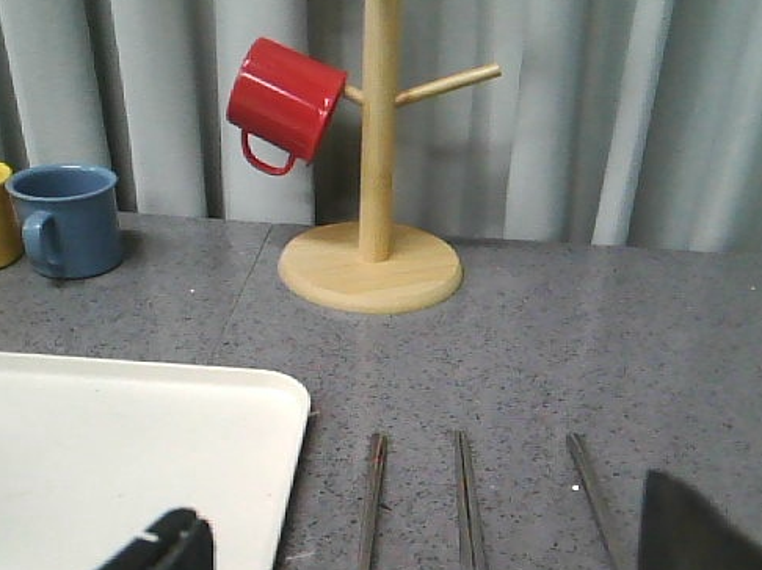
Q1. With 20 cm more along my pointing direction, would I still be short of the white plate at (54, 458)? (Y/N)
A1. Y

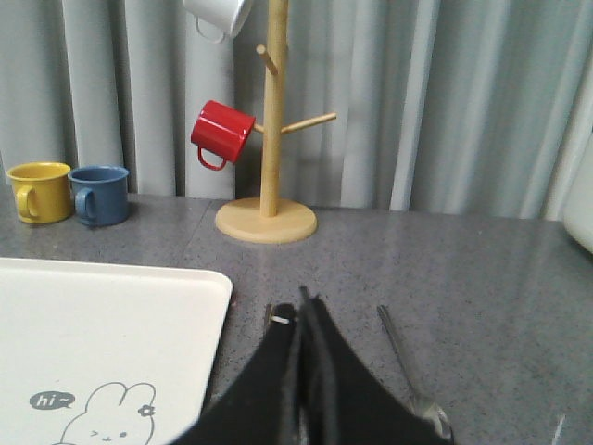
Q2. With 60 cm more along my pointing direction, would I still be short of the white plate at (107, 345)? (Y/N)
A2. N

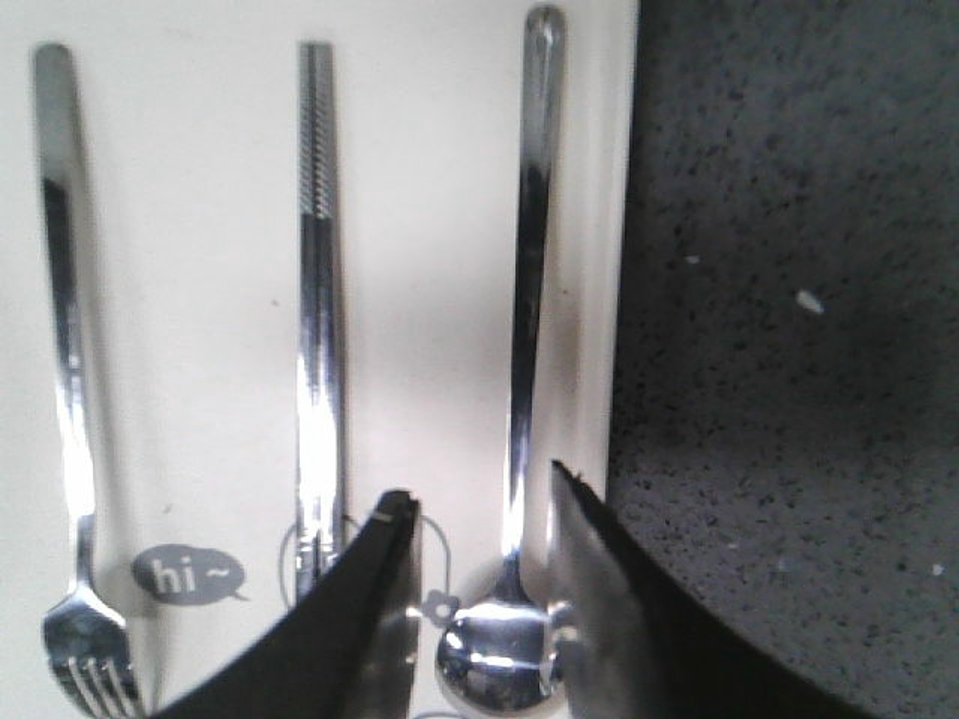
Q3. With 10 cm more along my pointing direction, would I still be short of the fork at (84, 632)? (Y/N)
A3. N

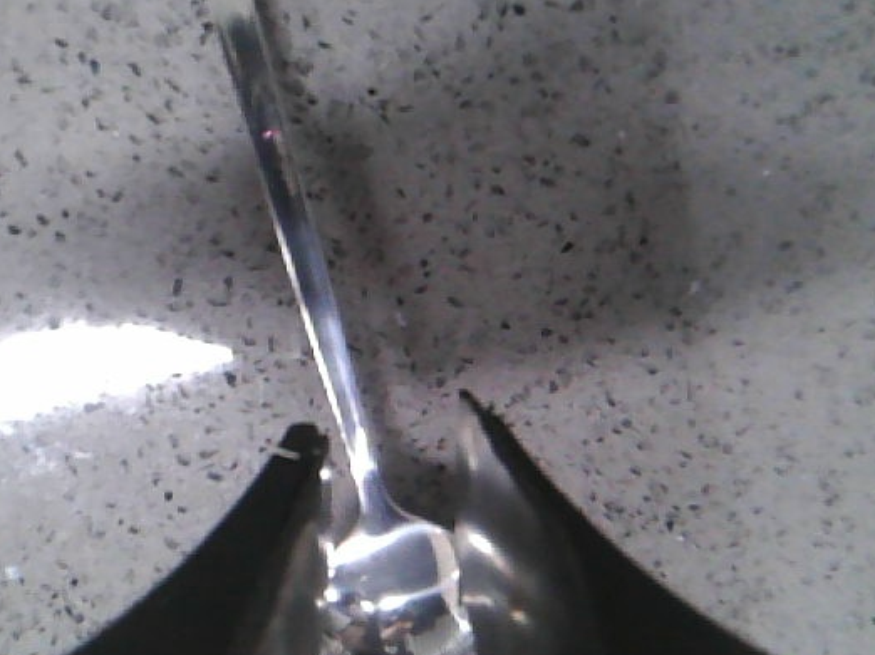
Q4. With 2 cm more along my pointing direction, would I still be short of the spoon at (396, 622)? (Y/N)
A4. Y

